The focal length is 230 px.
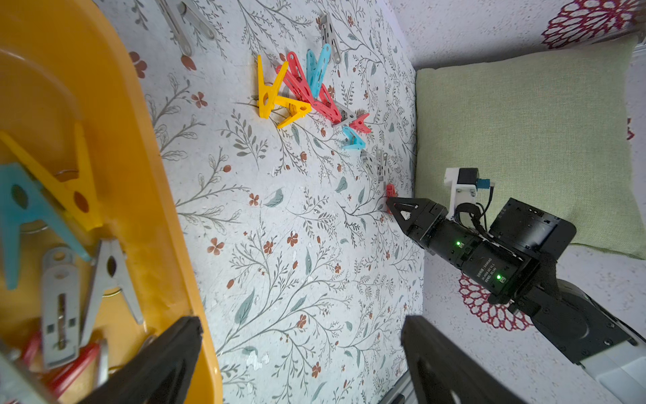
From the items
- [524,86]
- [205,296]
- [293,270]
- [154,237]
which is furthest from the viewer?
[524,86]

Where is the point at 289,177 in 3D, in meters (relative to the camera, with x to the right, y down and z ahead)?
(-0.020, -0.024, 0.261)

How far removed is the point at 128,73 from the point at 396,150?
49.1 cm

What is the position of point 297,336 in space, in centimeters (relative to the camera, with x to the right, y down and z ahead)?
(-1.0, 15.2, 27.0)

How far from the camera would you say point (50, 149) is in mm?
121

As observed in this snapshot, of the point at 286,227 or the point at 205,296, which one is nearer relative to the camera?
the point at 205,296

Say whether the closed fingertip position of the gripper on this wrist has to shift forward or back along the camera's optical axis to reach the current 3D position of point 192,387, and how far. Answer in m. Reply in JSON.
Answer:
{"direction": "forward", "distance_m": 0.039}

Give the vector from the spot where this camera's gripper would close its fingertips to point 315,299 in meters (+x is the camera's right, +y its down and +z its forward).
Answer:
(0.012, 0.071, 0.199)

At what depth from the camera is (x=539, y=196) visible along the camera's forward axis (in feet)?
1.51

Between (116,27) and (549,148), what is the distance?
683 millimetres

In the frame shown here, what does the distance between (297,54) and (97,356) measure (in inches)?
12.21

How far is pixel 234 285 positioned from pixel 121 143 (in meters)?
0.14

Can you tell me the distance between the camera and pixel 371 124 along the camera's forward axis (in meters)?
0.42

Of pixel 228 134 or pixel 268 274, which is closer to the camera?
pixel 228 134

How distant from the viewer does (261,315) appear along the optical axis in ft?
0.76

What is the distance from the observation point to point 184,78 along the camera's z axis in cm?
17.8

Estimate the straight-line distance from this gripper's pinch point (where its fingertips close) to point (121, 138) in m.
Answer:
0.12

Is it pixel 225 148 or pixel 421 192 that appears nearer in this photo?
pixel 225 148

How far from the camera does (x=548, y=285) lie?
0.851 ft

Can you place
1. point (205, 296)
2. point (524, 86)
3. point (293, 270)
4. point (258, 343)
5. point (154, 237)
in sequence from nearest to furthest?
point (154, 237) < point (205, 296) < point (258, 343) < point (293, 270) < point (524, 86)

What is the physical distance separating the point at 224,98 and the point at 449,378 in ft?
0.74

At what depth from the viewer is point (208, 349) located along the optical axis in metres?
0.12

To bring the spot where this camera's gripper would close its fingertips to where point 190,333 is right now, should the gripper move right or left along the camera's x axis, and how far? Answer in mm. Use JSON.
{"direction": "left", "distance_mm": 44}

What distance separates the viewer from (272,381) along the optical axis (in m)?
0.24

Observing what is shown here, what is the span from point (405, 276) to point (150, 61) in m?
0.58

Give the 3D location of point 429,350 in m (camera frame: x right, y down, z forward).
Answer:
(0.044, 0.050, 0.080)

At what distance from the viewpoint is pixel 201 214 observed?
0.611ft
